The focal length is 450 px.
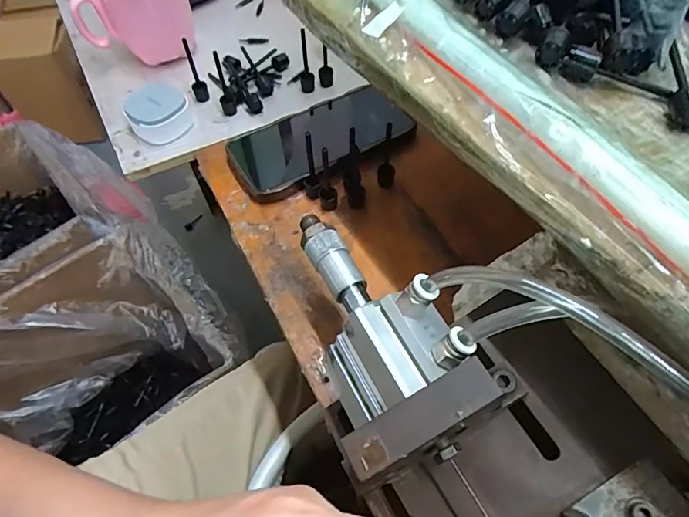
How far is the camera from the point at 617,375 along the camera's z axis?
253 millimetres

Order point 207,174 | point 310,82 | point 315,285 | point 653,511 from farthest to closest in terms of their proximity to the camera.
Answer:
point 310,82, point 207,174, point 315,285, point 653,511

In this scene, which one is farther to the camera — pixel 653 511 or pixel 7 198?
pixel 7 198

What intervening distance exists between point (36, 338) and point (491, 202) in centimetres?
69.3

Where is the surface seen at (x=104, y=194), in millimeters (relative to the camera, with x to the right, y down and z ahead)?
(-497, -133, 949)

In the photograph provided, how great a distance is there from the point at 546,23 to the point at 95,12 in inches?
17.02

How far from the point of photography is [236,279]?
3.452 ft

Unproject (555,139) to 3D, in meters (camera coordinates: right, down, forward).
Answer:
(0.092, -0.052, 0.200)

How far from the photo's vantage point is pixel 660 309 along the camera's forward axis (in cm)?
17.1

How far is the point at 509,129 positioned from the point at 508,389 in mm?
127

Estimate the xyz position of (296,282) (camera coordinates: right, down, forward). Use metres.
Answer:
(-0.036, 0.019, 0.347)

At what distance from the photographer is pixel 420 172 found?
40.7cm

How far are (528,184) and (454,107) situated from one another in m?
0.059

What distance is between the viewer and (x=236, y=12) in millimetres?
548

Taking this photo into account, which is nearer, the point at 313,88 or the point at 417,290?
the point at 417,290

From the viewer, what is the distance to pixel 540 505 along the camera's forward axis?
0.223 meters

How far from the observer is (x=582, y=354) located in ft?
1.093

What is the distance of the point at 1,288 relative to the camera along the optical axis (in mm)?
670

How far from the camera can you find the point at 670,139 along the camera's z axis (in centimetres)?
21.9

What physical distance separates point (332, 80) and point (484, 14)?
0.244 meters

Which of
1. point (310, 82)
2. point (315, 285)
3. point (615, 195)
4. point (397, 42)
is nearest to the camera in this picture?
point (615, 195)

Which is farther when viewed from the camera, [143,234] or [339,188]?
[143,234]

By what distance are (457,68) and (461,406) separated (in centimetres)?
16.8
